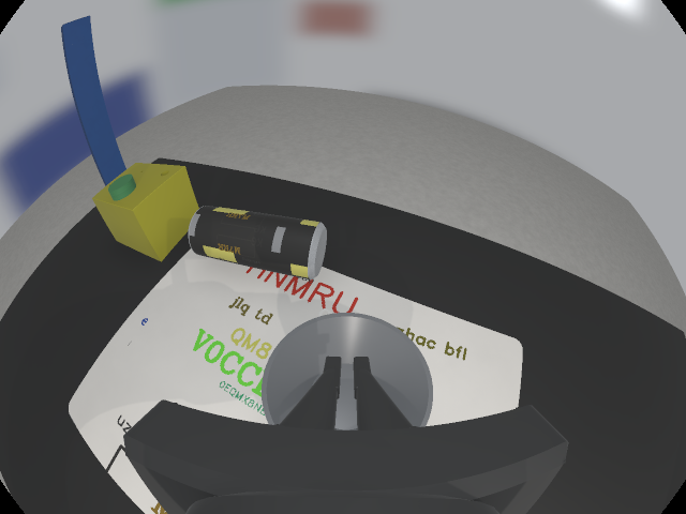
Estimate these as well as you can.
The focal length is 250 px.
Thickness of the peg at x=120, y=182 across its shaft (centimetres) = 3.4
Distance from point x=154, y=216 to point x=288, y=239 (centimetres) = 15.9
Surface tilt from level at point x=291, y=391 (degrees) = 49
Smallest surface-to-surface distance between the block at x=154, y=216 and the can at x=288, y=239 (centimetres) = 4.6
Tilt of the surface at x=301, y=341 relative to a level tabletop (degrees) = 49
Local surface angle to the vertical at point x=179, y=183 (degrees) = 0
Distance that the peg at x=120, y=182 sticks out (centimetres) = 1.3
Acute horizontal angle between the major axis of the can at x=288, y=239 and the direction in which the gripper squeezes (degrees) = 10
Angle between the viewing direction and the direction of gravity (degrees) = 42
